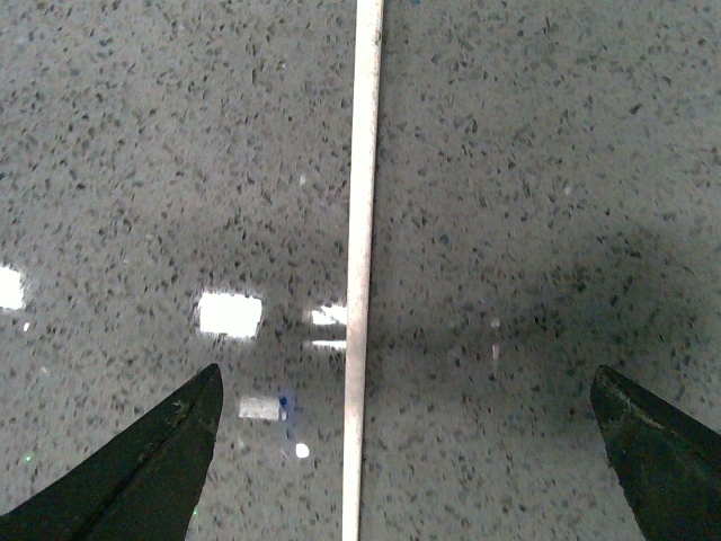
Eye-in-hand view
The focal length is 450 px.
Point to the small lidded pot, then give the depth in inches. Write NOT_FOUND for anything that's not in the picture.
NOT_FOUND
